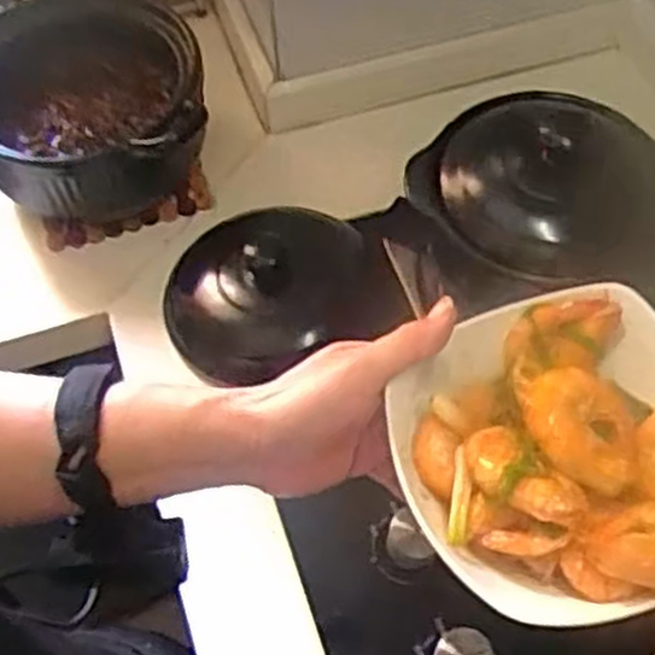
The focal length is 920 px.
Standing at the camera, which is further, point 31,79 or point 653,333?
point 31,79

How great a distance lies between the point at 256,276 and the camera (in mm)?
744

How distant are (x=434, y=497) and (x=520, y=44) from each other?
2.022ft

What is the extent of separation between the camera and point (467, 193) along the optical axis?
68.1 centimetres

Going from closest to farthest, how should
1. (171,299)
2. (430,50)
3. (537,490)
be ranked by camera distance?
(537,490) < (171,299) < (430,50)

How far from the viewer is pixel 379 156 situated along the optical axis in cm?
83.9

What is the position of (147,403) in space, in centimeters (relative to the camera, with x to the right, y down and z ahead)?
(-8.9, 3.8, 46.2)

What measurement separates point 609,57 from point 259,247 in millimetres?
459

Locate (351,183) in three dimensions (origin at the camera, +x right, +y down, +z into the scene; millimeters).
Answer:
(22, -128, 830)

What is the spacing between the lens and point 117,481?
1.524 feet

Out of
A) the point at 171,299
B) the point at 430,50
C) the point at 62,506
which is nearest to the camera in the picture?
the point at 62,506

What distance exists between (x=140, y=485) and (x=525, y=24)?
64.8cm

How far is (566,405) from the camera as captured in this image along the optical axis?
43.0 centimetres

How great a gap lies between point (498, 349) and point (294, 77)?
18.57 inches

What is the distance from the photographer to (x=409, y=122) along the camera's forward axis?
93.6 centimetres

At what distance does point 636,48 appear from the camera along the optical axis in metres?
0.933

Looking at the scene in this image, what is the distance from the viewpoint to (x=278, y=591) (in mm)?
648

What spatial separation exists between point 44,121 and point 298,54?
23.4cm

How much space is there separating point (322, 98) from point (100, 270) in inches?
10.50

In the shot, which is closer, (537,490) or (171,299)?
(537,490)

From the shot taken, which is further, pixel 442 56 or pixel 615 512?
pixel 442 56

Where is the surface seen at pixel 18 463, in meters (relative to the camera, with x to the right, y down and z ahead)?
(-0.150, 0.066, 0.455)

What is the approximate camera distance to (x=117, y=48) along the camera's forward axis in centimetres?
86.8
